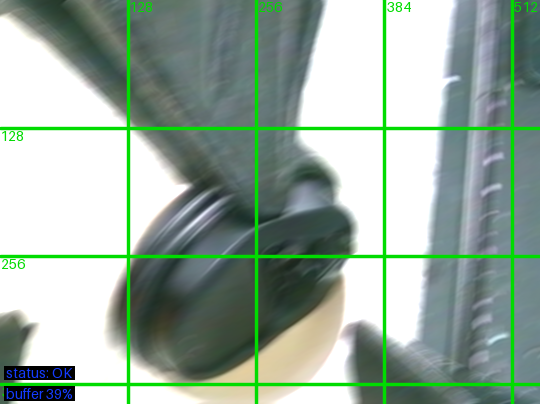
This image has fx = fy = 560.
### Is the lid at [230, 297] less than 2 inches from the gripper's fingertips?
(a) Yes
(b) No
a

